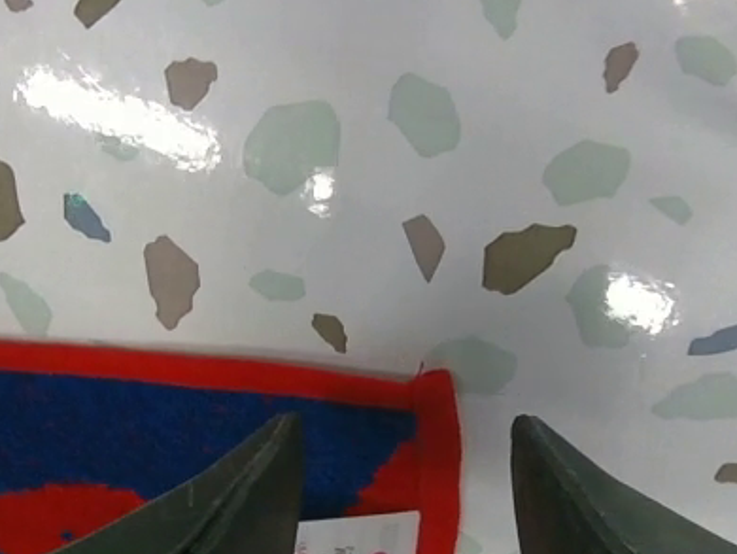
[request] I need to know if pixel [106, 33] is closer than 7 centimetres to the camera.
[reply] no
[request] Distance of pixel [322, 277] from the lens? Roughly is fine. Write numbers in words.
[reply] sixteen centimetres
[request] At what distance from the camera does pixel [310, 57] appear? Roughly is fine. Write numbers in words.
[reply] fourteen centimetres
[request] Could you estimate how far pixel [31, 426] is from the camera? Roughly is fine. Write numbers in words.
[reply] eighteen centimetres
